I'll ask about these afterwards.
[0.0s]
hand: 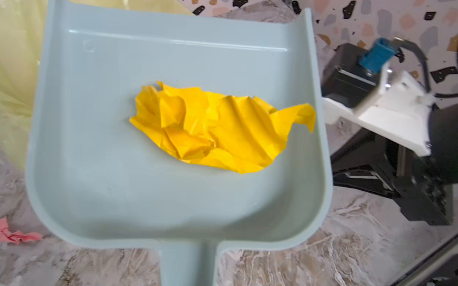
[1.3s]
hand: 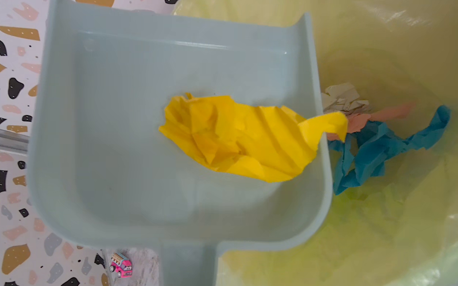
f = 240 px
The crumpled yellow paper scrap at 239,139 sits 13 centimeters from the camera.
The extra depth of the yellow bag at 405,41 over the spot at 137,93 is 11 centimeters.
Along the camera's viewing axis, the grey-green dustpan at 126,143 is 12 centimeters out.
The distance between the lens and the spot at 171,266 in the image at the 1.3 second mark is 8 centimeters.
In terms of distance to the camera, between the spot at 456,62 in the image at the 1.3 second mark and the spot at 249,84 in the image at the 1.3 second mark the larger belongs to the spot at 456,62 in the image at the 1.3 second mark.
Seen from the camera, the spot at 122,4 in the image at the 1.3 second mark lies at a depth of 43 centimeters.
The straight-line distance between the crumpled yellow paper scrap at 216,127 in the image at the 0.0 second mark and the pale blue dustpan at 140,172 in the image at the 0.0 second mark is 4 centimeters.
